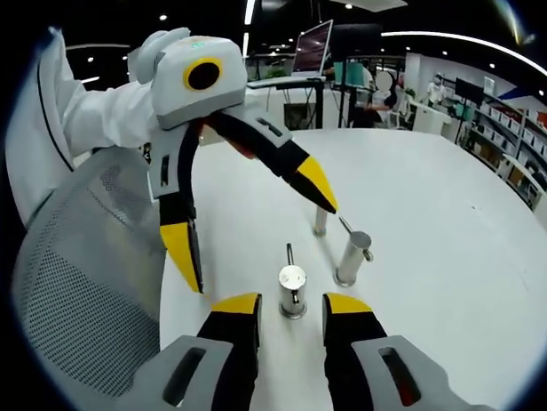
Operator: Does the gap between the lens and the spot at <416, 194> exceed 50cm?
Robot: no
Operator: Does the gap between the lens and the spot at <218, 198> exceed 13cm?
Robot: yes
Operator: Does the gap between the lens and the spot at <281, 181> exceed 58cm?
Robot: no
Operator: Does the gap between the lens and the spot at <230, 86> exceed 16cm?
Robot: no
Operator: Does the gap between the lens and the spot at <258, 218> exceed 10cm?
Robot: yes
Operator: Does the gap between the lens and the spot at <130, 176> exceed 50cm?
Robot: no
